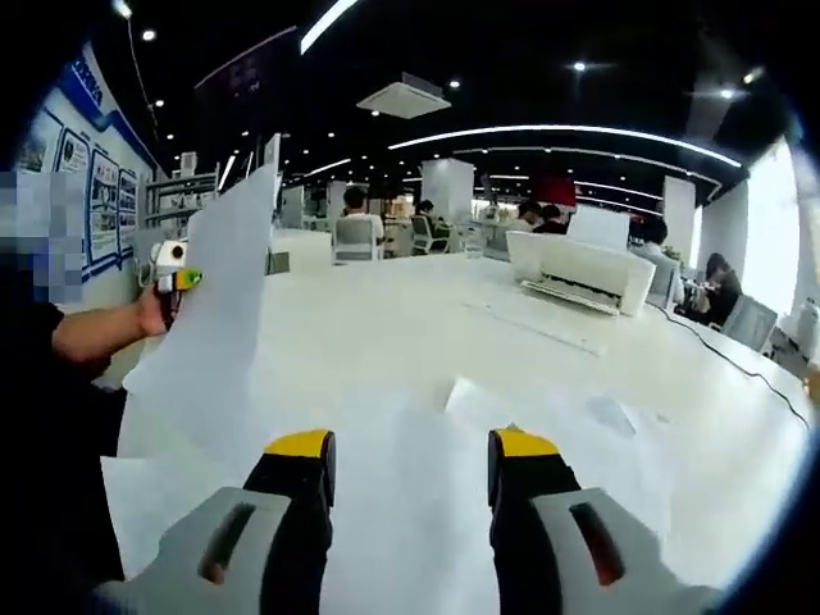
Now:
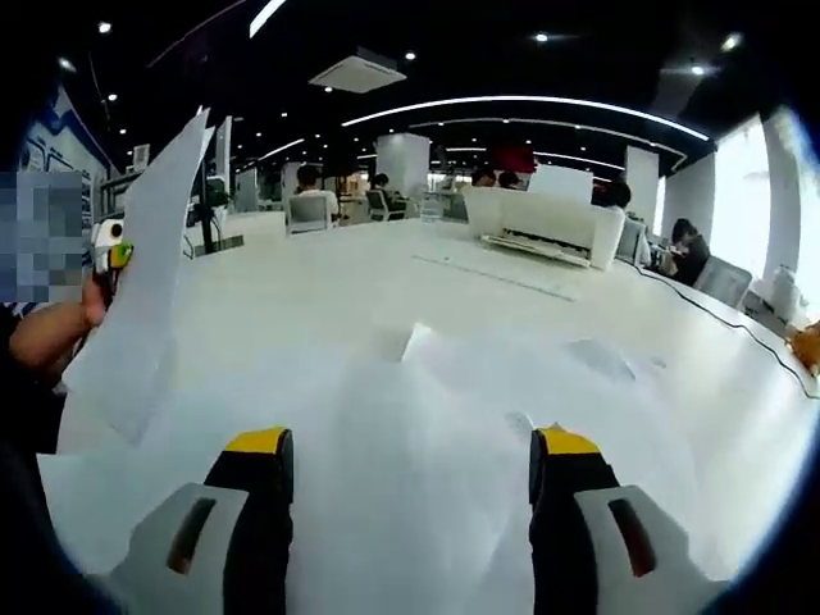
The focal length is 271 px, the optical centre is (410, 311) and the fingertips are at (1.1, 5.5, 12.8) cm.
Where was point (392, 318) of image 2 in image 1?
[435, 368]
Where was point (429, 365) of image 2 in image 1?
[469, 417]
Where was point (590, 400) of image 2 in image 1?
[594, 452]
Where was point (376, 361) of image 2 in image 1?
[421, 411]
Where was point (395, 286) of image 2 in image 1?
[441, 335]
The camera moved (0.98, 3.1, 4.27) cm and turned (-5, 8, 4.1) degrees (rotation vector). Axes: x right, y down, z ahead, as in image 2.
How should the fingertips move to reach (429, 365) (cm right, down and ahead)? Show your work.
In image 1: (469, 417)
Lens distortion: too large to triangulate
Estimated depth ≈ 19.4 cm
Right of the camera = (x - centre x) · depth / focal length = (429 - 410) · 19.4 / 271 = 1.4 cm
Down from the camera = (y - centre y) · depth / focal length = (365 - 311) · 19.4 / 271 = 3.9 cm
From the fingertips = (right, down, depth) - fingertips = (1.4, 3.9, 19.4) - (1.1, 5.5, 12.8) = (0.3, -1.6, 6.6) cm
Is that point where the fingertips would close? no
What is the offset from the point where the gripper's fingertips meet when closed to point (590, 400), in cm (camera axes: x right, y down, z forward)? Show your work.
In image 1: (594, 452)
Lens distortion: too large to triangulate
Estimated depth ≈ 15.2 cm
Right of the camera ≈ 12.6 cm
Down from the camera ≈ 6.2 cm
From the fingertips = (right, down, depth) - fingertips = (12.6, 6.2, 15.2) - (1.1, 5.5, 12.8) = (11.5, 0.7, 2.4) cm
Is that point where the fingertips would close? no
